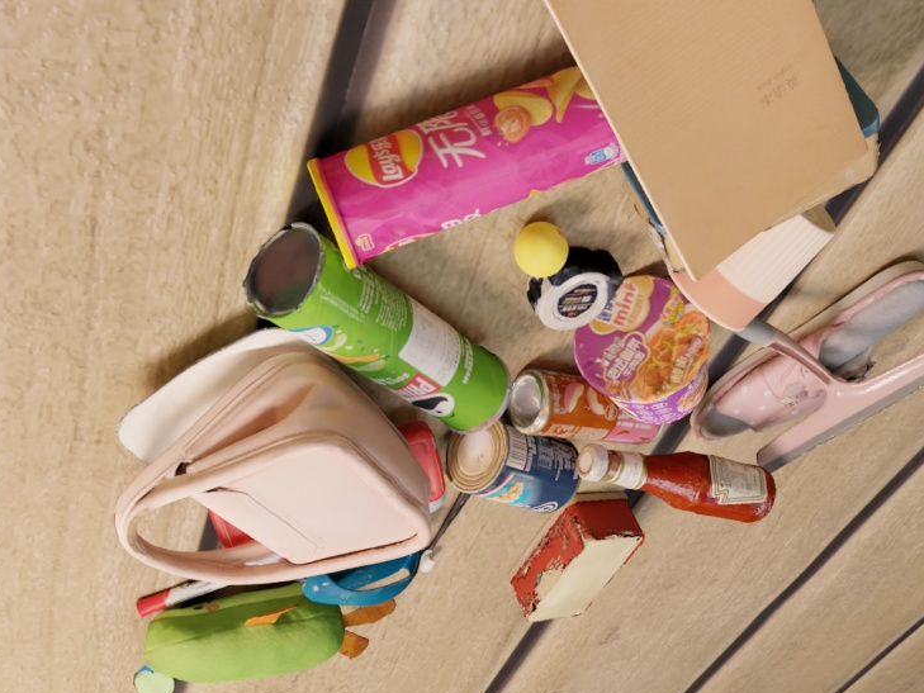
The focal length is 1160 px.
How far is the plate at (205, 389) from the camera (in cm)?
89.2
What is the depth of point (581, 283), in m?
0.896
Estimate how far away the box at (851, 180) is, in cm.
82.4
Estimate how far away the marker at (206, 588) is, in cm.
110.1
